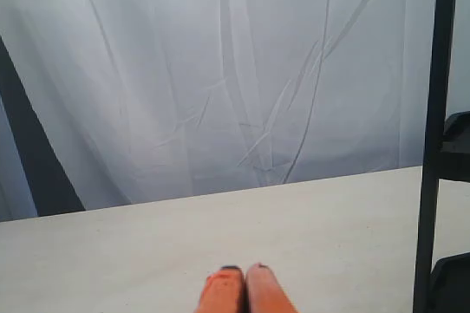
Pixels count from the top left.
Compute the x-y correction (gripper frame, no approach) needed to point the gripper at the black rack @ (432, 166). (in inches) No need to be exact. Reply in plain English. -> The sideways and vertical offset from the gripper's axis to the black rack @ (432, 166) is 6 in to the right and 1 in down.
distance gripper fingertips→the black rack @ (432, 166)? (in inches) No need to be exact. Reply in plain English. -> Distance from the claw tips to the black rack @ (432, 166) is estimated at 10 in.
